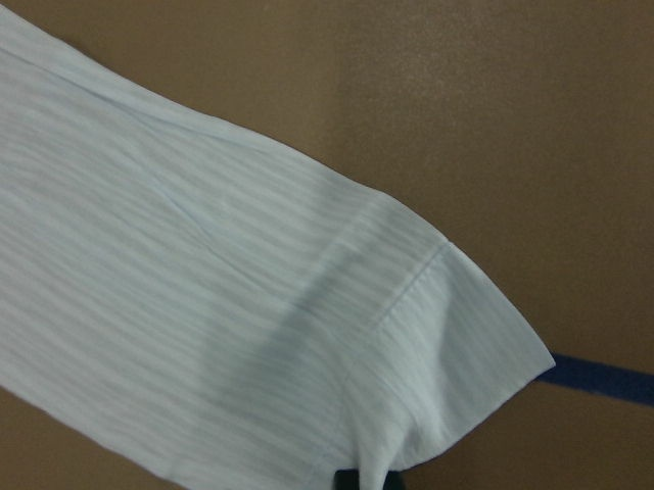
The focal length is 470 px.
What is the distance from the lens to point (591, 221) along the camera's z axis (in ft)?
0.52

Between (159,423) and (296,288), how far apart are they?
0.07m

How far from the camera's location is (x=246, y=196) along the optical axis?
16.7cm

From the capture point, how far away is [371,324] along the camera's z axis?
15.8cm

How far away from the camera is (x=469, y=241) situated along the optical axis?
15.9 cm

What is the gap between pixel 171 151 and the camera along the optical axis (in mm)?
170

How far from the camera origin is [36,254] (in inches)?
6.70

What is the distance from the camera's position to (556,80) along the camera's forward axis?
6.38 inches

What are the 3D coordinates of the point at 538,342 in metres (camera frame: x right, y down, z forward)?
(0.068, 0.032, 0.154)

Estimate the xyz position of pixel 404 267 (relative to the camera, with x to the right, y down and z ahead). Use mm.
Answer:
(26, 8, 160)

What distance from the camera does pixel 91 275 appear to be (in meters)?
0.17

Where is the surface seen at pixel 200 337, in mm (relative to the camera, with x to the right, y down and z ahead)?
(-44, 33, 164)

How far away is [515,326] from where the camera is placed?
0.509ft

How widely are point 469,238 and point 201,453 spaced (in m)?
0.12

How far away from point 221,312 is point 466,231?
0.291 feet

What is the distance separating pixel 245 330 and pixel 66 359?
66 millimetres

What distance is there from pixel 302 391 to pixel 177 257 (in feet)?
0.21

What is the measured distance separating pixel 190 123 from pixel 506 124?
4.37 inches
